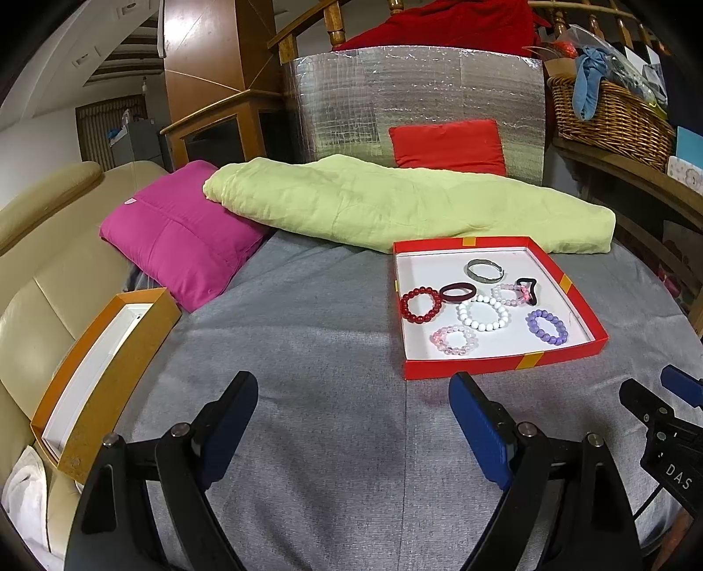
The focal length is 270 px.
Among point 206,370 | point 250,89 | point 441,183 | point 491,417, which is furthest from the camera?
point 250,89

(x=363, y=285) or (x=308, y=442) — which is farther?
(x=363, y=285)

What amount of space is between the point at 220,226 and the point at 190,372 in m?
0.31

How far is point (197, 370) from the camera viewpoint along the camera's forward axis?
1.026 ft

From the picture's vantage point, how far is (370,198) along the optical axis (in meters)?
0.49

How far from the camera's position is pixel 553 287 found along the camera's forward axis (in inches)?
13.38

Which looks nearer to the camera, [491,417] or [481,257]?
[491,417]

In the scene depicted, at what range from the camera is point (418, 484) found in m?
0.18

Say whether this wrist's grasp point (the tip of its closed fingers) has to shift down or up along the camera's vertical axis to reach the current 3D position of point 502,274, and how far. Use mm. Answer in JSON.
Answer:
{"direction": "up", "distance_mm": 76}

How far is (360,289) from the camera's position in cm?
40.8

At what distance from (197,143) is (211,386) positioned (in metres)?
0.99

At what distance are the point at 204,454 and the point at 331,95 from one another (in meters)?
1.12

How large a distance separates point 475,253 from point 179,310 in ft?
1.79

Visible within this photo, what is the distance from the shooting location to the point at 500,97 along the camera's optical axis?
0.67m

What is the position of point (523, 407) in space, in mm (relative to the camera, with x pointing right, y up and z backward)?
(171, -105, -211)

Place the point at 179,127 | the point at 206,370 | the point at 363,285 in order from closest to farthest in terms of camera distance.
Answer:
1. the point at 206,370
2. the point at 363,285
3. the point at 179,127

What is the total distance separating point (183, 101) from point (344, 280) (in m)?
1.02

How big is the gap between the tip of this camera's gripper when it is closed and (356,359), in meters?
0.17

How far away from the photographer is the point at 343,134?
3.018 feet

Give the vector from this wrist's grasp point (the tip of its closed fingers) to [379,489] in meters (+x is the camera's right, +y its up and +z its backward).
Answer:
(0.024, -0.121, -0.053)

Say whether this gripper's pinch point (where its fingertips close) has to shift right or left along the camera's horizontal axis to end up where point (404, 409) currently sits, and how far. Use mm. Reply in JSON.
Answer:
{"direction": "right", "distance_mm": 51}

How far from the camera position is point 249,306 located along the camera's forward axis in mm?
406

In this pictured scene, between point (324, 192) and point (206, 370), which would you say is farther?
point (324, 192)

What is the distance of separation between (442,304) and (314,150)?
930mm

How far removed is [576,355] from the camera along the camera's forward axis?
0.23 metres

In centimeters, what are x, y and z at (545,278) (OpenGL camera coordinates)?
(32.1, 3.7, -35.9)

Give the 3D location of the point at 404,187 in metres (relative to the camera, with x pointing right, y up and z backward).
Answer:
(0.111, 0.236, -0.519)
